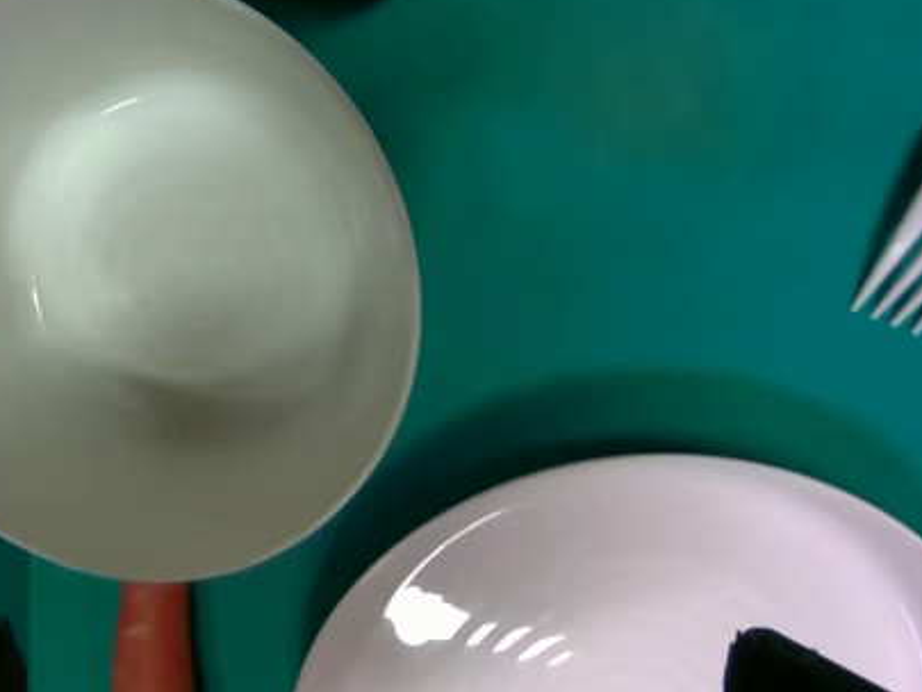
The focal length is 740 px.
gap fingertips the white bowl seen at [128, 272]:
127 mm
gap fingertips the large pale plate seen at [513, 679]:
129 mm
